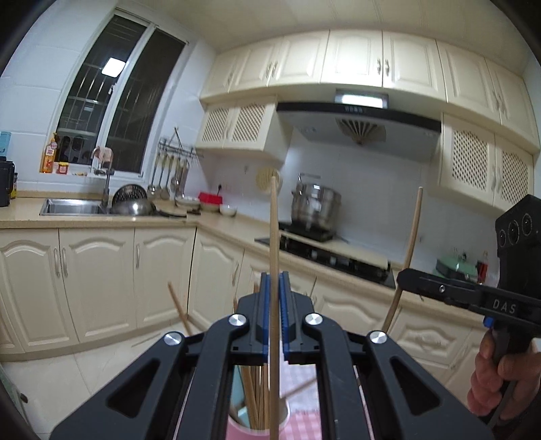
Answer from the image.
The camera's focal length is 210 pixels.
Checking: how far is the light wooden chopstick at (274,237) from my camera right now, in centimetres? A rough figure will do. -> 15 centimetres
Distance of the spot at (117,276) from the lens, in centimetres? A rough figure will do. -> 85 centimetres
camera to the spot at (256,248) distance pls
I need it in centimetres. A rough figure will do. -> 103 centimetres
